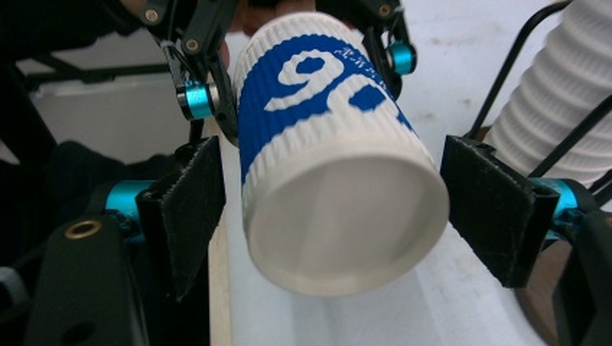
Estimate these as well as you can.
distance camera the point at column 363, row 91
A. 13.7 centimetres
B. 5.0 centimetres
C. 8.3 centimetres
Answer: C.
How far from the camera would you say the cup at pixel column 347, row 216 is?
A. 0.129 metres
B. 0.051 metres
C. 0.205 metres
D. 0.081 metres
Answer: D.
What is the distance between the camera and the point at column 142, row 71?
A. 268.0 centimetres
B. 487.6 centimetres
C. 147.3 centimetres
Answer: C.
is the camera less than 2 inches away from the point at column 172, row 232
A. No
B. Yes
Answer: A.
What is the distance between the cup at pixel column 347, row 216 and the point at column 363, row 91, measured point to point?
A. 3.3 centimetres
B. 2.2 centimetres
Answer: A.
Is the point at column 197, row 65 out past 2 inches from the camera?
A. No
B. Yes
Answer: B.
